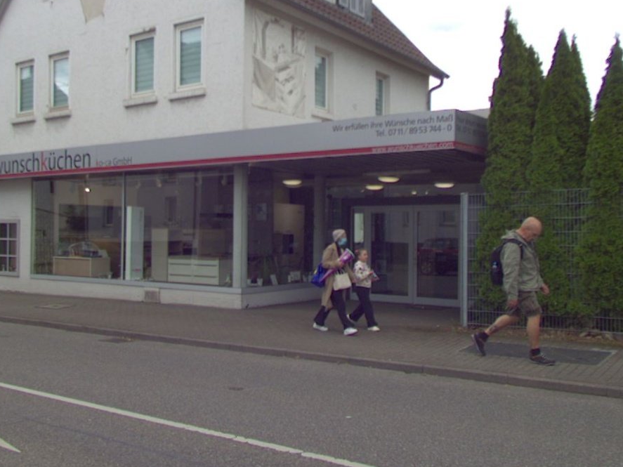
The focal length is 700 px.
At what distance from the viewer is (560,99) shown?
1091cm

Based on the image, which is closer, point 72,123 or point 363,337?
point 363,337

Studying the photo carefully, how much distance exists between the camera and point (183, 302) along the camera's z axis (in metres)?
14.3

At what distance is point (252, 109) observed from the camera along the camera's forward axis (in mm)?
14115

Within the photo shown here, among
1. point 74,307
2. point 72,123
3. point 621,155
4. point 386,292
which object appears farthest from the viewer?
point 72,123

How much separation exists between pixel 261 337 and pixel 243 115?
17.4ft

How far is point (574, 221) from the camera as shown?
10754mm

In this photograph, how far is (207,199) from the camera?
2075 centimetres

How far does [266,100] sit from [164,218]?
699cm

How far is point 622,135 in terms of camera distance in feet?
33.5

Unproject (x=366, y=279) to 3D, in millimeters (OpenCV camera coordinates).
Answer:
(859, 725, 11487)

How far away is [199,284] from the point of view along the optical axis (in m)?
14.4

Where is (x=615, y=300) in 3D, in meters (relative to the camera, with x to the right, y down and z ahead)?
(4.19, 0.90, 10.24)

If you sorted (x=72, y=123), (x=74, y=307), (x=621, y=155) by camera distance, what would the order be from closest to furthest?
(x=621, y=155), (x=74, y=307), (x=72, y=123)

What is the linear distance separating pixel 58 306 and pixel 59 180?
5298 millimetres

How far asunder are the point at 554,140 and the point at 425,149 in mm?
2337

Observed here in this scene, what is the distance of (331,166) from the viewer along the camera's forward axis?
15164mm

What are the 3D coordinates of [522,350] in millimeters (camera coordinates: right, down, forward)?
(2623, 1429, 9147)

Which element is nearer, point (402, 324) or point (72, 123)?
point (402, 324)

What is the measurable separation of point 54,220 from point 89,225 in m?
2.62

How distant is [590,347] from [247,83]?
26.2ft

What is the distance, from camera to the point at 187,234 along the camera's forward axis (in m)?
19.2

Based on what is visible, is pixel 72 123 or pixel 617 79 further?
pixel 72 123
